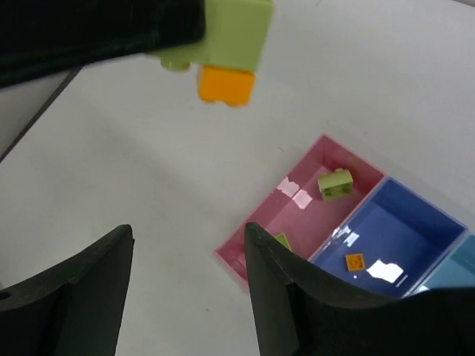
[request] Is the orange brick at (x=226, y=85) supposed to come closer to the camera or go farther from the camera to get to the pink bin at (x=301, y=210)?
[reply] farther
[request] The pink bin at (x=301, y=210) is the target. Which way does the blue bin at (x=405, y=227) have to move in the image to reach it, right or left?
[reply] left
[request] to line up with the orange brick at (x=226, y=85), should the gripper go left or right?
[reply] right
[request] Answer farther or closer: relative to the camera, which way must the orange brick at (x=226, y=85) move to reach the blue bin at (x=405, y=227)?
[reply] farther
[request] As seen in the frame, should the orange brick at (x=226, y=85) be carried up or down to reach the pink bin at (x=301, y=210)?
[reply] down
